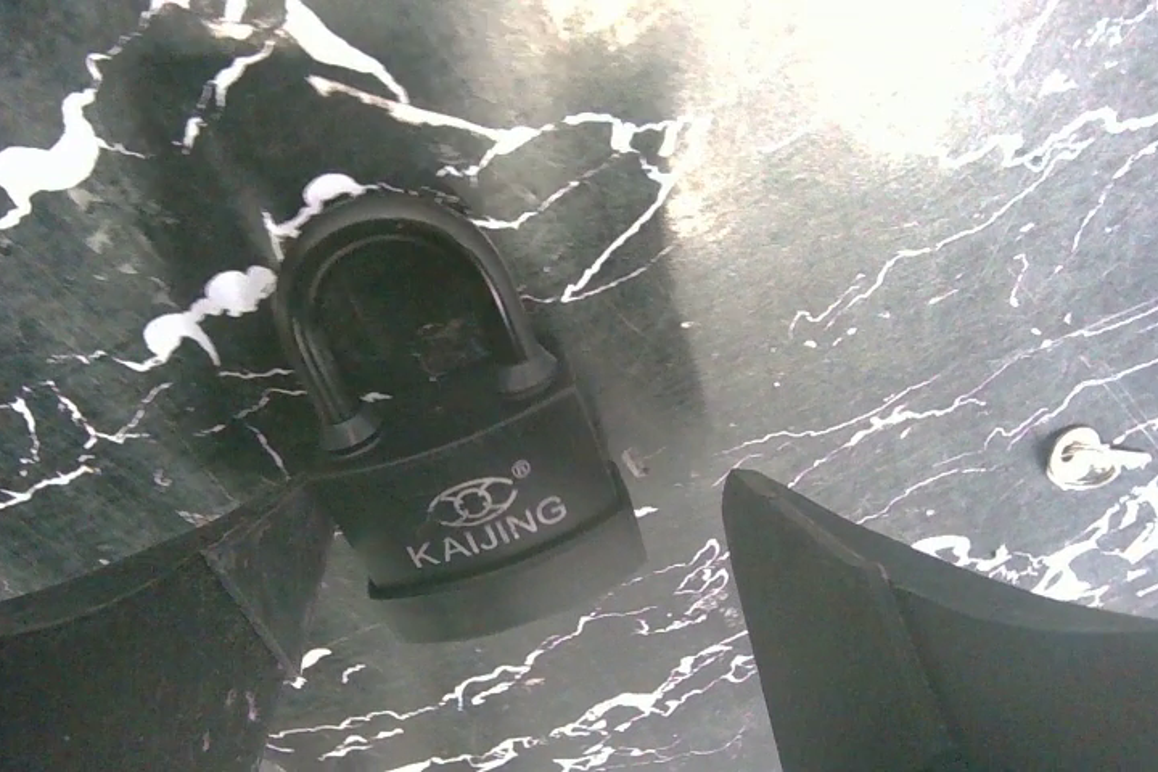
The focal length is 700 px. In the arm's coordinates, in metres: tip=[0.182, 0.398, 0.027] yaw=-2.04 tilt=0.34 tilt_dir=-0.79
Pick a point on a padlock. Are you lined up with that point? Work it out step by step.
Padlock: at (464, 478)
Spot straight below the gripper: (501, 475)
Offset right in the image: about -0.008 m
Offset up in the image: about 0.016 m
Image right, in the arm's axes = (cos(yaw), sin(yaw)) = (cos(-2.04), sin(-2.04)) = (-0.452, -0.892)
Image up, in the arm's axes = (-sin(yaw), cos(yaw)) = (0.892, -0.452)
Move = offset right * image right + offset up * image up = -0.008 * (-0.452, -0.892) + 0.016 * (0.892, -0.452) = (0.018, 0.000) m
Target = tip + move = (0.182, 0.398) + (0.018, 0.000) = (0.200, 0.398) m
Distance to move = sqrt(0.018^2 + 0.000^2) = 0.018 m
Lined up (within 0.02 m)? 0.018 < 0.02, so yes
